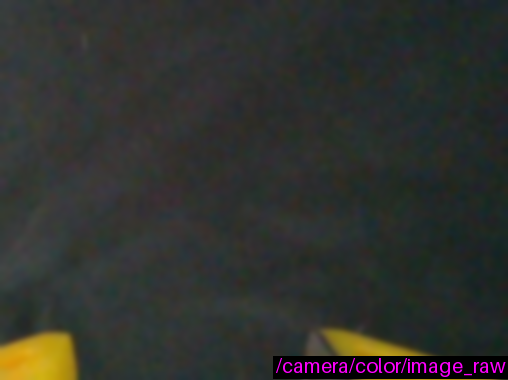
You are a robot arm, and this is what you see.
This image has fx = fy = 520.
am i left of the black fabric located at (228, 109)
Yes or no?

yes

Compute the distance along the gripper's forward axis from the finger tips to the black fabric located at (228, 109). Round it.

approx. 7 inches

